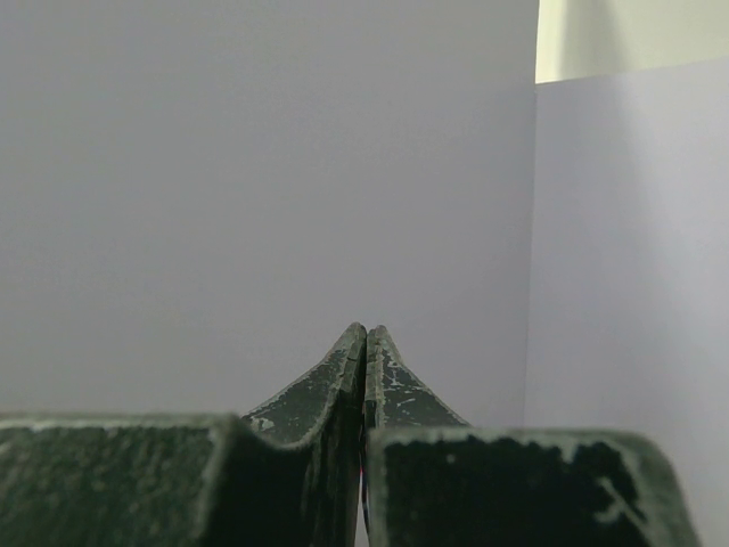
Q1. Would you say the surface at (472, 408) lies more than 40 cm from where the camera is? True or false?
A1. true

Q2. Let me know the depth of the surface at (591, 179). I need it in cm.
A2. approx. 77 cm

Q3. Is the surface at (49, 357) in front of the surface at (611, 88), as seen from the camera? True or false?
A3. true

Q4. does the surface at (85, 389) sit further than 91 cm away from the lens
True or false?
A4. false

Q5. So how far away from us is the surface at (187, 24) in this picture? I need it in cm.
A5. approx. 52 cm

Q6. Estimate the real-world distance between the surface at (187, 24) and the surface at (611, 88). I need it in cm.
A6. approx. 59 cm

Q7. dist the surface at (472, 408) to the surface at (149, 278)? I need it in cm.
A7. approx. 59 cm

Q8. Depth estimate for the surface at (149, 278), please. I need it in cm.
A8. approx. 55 cm

